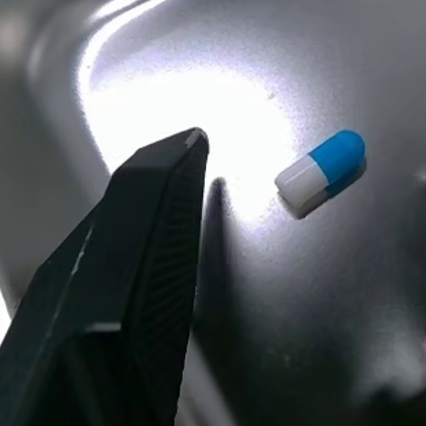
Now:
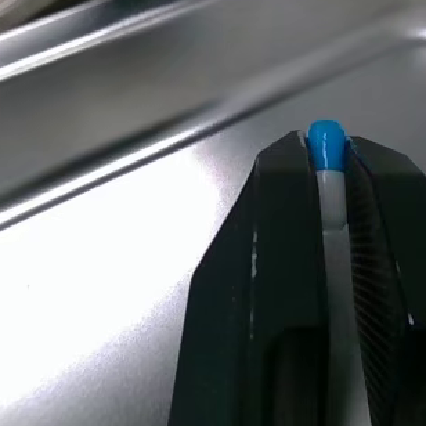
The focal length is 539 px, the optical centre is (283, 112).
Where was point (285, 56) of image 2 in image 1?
out of view
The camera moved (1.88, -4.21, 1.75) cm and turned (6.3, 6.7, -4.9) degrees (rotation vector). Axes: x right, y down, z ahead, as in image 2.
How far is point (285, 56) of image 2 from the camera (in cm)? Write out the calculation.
Match in image 1: out of view, so can't triangulate
Depth ≈ 13.2 cm
